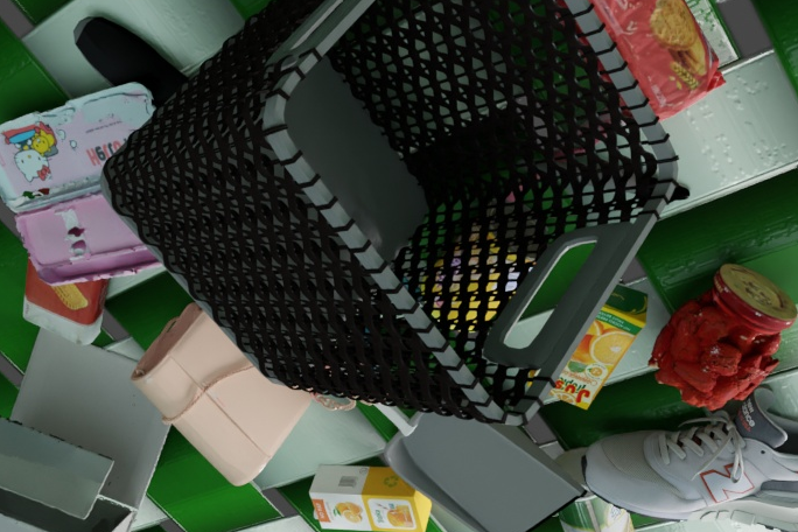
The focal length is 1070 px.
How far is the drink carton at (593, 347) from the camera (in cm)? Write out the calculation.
Opposite edges: (639, 290), (567, 403)
Physical size ≈ 11.7 cm
Size in the image = √((639 − 567)² + (403 − 290)²) = 134 px
Depth = focal length × physical size / size in the image = 1070 × 11.7 / 134 = 93.4 cm
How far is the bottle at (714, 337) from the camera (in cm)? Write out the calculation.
Opposite edges: (783, 290), (682, 398)
Physical size ≈ 12.0 cm
Size in the image = √((783 − 682)² + (398 − 290)²) = 148 px
Depth = focal length × physical size / size in the image = 1070 × 12.0 / 148 = 86.8 cm
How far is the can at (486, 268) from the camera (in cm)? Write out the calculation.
Opposite edges: (531, 214), (439, 323)
Physical size ≈ 11.9 cm
Size in the image = √((531 − 439)² + (323 − 214)²) = 143 px
Depth = focal length × physical size / size in the image = 1070 × 11.9 / 143 = 89.0 cm
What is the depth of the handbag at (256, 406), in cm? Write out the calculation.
Opposite edges: (168, 321), (375, 455)
Physical size ≈ 22.5 cm
Size in the image = √((375 − 168)² + (455 − 321)²) = 247 px
Depth = focal length × physical size / size in the image = 1070 × 22.5 / 247 = 97.5 cm
